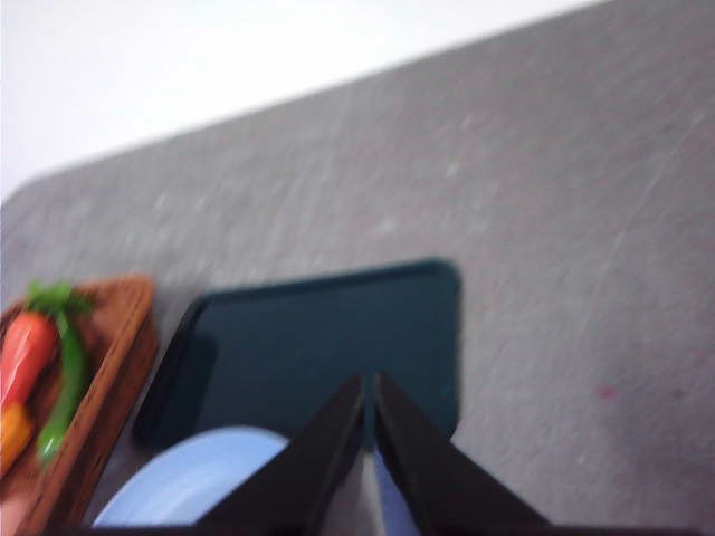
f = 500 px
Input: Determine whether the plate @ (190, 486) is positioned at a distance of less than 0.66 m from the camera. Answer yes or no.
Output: Yes
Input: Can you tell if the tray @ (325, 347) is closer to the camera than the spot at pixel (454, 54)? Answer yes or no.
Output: Yes
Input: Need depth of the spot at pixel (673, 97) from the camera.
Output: About 44.7 cm
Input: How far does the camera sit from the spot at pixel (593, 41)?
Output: About 55.0 cm
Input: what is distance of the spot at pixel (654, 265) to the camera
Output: About 34.5 cm
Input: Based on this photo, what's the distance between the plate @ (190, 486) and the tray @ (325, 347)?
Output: About 13.2 cm
